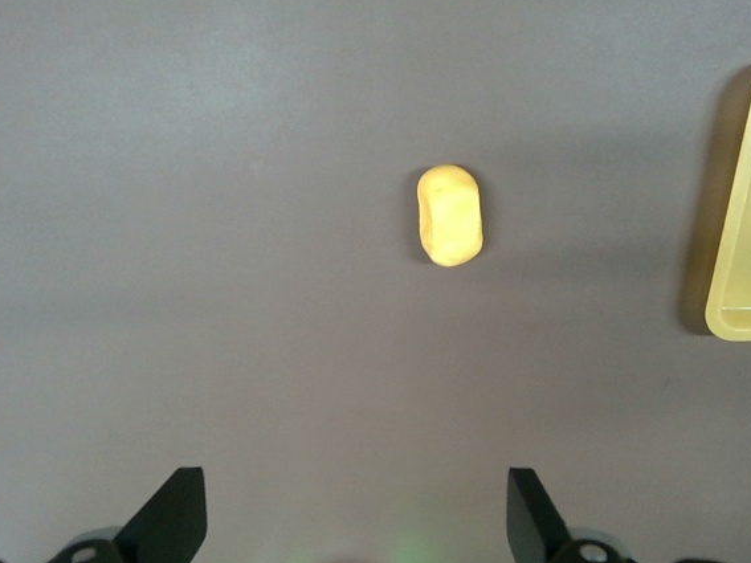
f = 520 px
<question>Is 7in more than the distance from the fingertips to the oblong yellow potato? (Y/N)</question>
<answer>N</answer>
